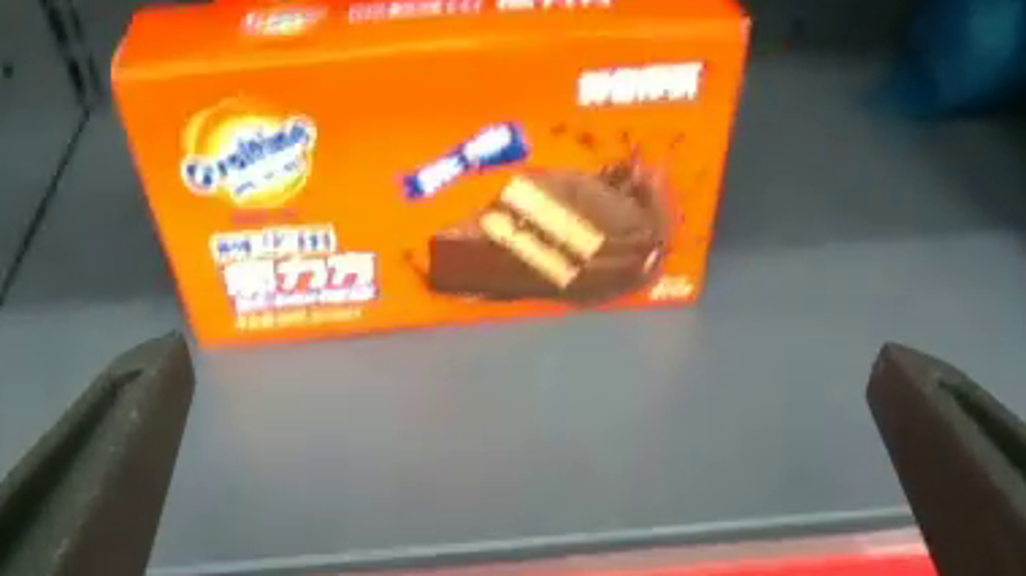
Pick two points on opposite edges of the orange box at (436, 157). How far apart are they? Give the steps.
Physical span ≈ 17.2 cm
Endpoints: (143, 180), (726, 136)
Apparent span = √((726 - 143)² + (180 - 136)²) = 585 px
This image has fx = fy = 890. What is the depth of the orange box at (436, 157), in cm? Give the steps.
Distance = focal length · physical span / apparent span = 890 · 17.2 / 585 = 26.2 cm
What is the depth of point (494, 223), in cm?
28.1
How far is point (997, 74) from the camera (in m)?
0.383
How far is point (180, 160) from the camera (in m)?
0.251
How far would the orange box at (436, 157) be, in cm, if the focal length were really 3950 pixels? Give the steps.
Distance = focal length · physical span / apparent span = 3950 · 17.2 / 585 = 116.1 cm
